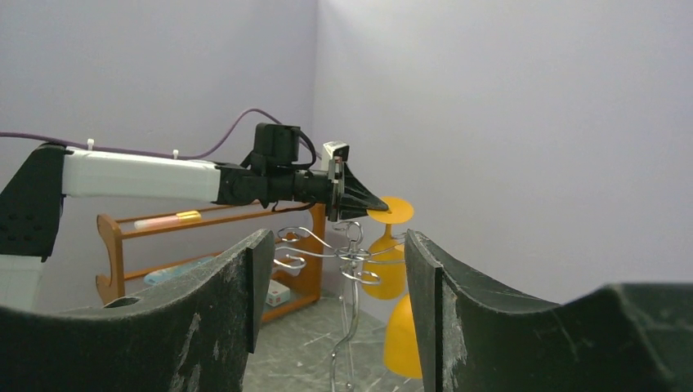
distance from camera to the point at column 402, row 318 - 48.8cm
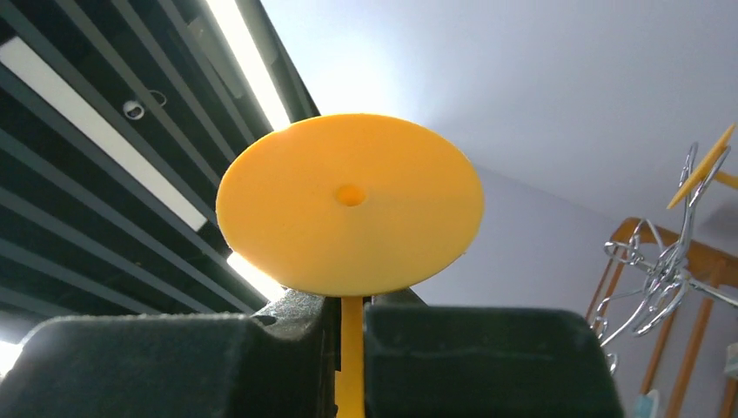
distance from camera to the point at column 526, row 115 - 75.9cm
